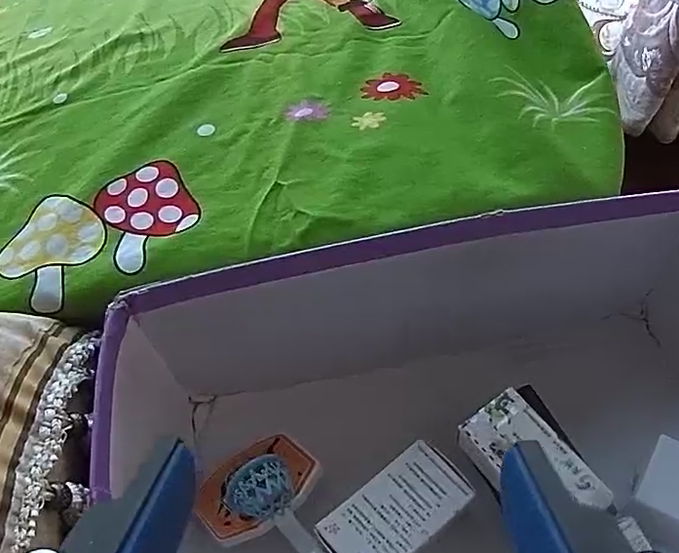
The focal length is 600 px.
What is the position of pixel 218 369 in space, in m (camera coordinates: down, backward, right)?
(0.049, -0.311, -0.064)

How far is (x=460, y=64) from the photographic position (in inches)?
13.03

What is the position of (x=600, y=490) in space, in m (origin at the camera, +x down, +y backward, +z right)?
(0.093, -0.233, 0.114)

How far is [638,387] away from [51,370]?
0.314 m

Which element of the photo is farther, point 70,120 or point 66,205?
point 70,120

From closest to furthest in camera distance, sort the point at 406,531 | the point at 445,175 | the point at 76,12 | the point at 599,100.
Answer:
the point at 406,531, the point at 445,175, the point at 599,100, the point at 76,12

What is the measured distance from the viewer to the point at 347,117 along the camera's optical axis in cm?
31.8

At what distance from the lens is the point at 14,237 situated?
288mm

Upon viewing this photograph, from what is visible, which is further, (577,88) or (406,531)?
(577,88)

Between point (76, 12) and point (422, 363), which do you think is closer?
point (422, 363)

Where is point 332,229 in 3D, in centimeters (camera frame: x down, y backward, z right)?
(-2.1, -27.0, -0.3)

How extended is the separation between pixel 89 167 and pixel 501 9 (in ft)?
0.890

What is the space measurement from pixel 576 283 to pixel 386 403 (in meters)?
0.124

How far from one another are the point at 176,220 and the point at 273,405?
11.9 cm

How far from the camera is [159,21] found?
0.403 meters

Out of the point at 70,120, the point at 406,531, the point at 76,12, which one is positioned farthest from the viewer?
the point at 76,12

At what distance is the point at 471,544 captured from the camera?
0.279 m

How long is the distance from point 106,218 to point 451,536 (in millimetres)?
239

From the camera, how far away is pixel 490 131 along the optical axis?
0.300 meters

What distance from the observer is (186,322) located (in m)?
0.269

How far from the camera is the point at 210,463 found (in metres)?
0.316

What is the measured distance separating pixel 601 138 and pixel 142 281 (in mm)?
246

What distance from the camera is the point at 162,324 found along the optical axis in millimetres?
265
